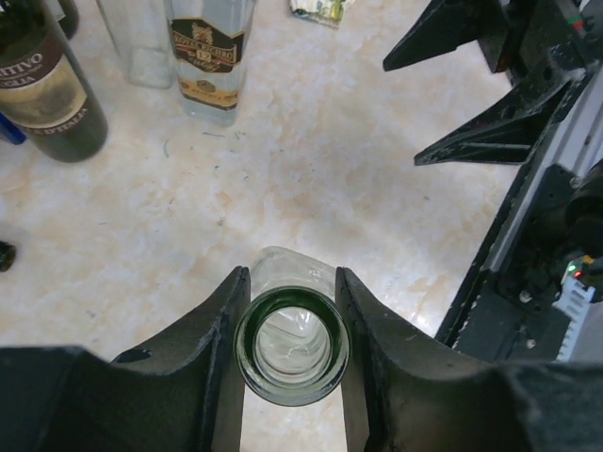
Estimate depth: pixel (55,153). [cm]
around 38.9 cm
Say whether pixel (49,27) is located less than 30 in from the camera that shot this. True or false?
true
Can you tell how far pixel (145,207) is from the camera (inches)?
around 16.8 in
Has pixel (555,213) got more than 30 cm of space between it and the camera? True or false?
true
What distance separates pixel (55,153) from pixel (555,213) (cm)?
around 53.5 cm
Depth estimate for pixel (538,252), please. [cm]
around 47.9 cm
